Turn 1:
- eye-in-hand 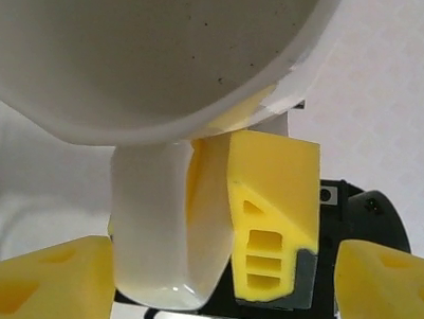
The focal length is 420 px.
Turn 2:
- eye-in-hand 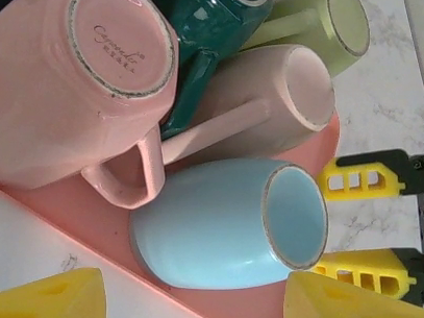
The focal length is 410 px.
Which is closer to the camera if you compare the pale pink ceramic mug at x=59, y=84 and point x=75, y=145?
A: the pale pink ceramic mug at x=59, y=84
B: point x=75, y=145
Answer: A: the pale pink ceramic mug at x=59, y=84
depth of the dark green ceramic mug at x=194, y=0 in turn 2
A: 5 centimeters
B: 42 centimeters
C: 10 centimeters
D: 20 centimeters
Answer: D: 20 centimeters
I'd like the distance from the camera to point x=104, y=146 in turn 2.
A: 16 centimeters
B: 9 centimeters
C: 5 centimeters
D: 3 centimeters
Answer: A: 16 centimeters
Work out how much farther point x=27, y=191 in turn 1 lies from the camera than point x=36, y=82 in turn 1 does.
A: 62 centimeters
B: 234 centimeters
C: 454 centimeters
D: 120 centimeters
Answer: A: 62 centimeters
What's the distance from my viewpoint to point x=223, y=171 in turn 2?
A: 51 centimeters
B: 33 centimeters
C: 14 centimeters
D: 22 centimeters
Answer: D: 22 centimeters
